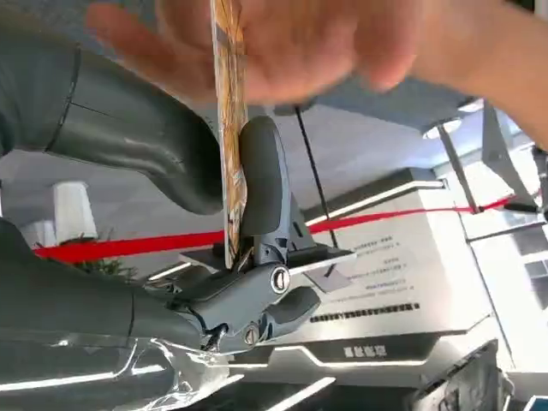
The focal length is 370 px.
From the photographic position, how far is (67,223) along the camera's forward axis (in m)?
2.466

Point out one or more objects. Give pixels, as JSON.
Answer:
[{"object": "card", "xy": [230, 128]}]

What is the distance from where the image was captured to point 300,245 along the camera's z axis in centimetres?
113.7

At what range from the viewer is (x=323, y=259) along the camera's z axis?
1151mm

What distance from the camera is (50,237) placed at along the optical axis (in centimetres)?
294.3
